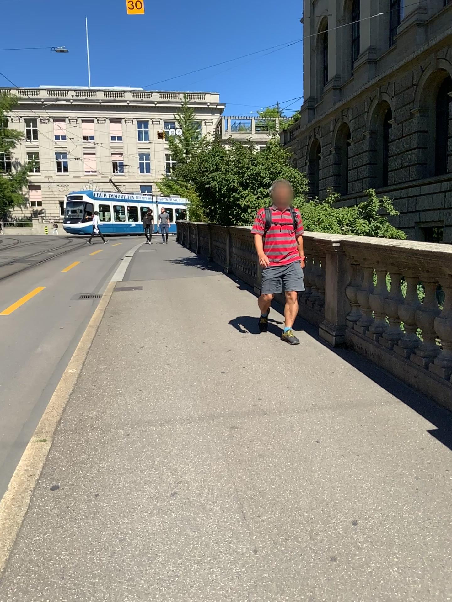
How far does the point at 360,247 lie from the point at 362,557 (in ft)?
9.18

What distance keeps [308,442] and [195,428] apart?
2.40 ft

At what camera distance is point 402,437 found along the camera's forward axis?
295 centimetres

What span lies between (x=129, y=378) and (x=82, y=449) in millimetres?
1157

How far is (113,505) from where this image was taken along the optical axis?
238 cm

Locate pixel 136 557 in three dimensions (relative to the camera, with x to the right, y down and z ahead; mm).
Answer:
(-366, 1046, 2031)

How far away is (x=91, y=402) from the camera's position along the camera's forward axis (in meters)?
3.63

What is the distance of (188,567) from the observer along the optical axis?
198 centimetres

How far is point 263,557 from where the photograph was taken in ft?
6.57

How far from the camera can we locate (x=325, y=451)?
9.28 feet

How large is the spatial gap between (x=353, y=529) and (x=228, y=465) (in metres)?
0.79

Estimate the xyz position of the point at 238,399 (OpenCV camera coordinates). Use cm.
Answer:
(8, 74, 368)

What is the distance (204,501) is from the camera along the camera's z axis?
7.88 ft

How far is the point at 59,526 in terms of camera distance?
7.39 feet

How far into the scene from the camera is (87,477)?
265 centimetres

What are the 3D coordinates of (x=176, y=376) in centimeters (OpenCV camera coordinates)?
(-42, 64, 418)

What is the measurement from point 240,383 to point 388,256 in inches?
61.1
